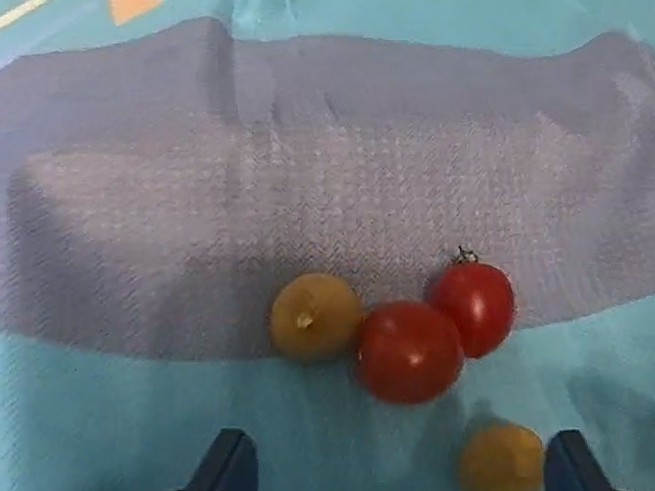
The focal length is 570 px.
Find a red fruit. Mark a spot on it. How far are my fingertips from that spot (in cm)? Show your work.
Where the fingertips would meet: pixel (409, 445), depth: about 13.1 cm
Red fruit: pixel (410, 357), depth: about 15.8 cm
Forward = object depth - fingertip depth = 15.8 - 13.1 = 2.7 cm
Right of the fingertips: about 0.0 cm
Down from the fingertips: about -1.8 cm
Distance = sqrt(forward^2 + right^2 + down^2) = sqrt(2.7^2 + 0.0^2 + (-1.8)^2) = 3.2 cm
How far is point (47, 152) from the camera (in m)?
0.15
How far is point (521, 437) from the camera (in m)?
0.16
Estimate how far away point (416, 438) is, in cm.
16.8
